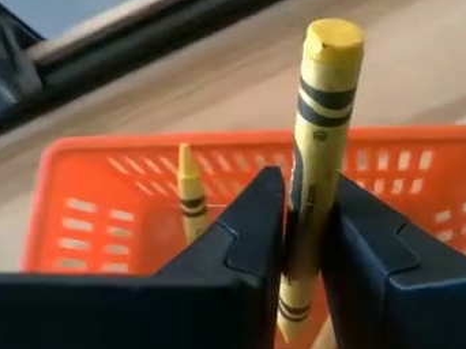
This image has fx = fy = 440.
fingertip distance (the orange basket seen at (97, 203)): 0.098 metres
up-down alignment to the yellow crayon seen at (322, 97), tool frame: Up by 0.035 metres
